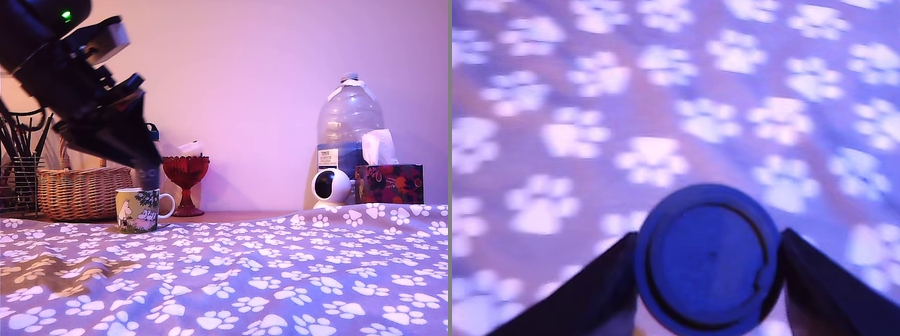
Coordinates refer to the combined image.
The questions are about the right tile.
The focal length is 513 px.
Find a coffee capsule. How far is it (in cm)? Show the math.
Location: (707, 262)
Edge pixels: (634, 263), (777, 263)
Apparent size = 777 - 634 = 143 px
Physical size ≈ 3.3 cm
Distance = focal length * physical size / apparent size = 513 * 3.3 / 143 = 11.8 cm
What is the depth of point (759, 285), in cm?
11.6
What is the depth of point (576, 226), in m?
0.255
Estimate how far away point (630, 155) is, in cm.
27.5
